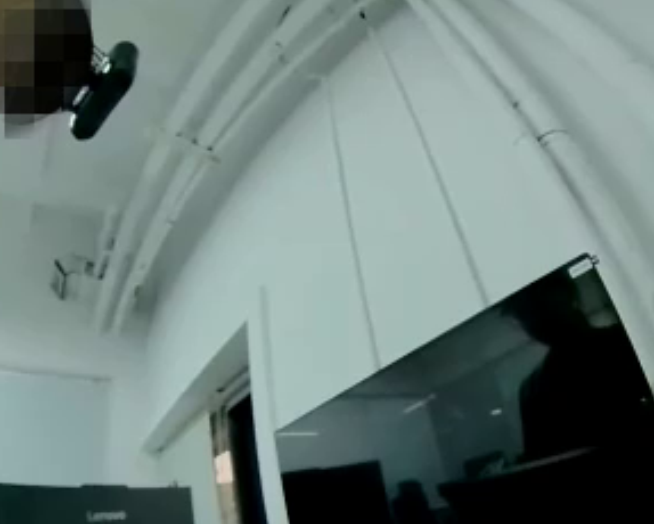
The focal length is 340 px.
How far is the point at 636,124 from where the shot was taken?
46.8 cm

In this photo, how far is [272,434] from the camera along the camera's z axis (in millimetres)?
1007

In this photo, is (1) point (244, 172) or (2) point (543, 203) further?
(1) point (244, 172)

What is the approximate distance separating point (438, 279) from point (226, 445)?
1551 mm

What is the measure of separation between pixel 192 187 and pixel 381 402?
1998mm

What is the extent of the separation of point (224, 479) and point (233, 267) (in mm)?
1097

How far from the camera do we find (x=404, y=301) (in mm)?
775

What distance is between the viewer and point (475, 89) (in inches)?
28.28

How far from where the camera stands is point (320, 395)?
907 millimetres

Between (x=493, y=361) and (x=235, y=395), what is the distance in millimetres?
1701

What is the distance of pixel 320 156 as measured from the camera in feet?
4.546

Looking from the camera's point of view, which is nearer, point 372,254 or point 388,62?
point 372,254

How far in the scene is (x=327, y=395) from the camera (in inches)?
34.80

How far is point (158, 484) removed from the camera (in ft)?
8.087

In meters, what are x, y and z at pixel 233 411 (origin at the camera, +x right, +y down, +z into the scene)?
(-0.539, 0.767, 1.782)

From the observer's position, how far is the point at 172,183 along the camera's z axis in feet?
6.847

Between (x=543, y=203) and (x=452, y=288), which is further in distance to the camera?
(x=452, y=288)

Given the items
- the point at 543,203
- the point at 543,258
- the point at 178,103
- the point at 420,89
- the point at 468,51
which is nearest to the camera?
the point at 543,203

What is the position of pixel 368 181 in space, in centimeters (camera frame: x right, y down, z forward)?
(11.6, -24.4, 106.7)

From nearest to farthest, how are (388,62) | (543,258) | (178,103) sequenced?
(543,258)
(388,62)
(178,103)

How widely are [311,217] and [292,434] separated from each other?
0.827m

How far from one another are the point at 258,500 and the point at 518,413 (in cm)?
172.8

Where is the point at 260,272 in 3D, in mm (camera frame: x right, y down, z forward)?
(-265, 36, 1447)
